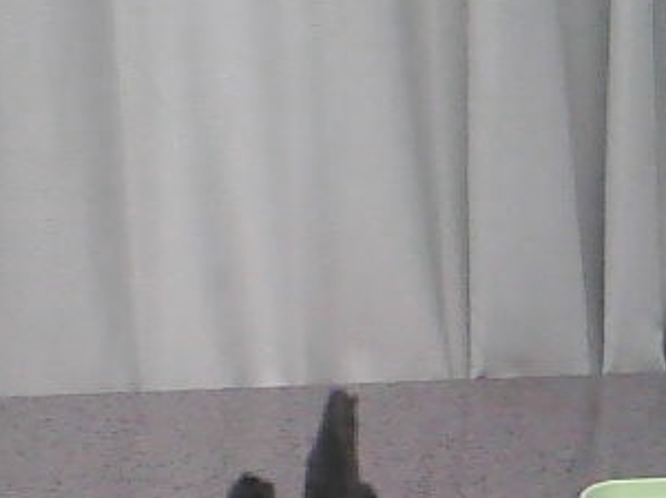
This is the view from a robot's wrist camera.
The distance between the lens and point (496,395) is 84 centimeters.
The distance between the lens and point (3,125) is 78 centimeters.
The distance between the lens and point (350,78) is 81 centimeters.
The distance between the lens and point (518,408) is 81 centimeters.
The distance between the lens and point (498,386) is 86 centimeters.
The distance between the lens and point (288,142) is 81 centimeters.
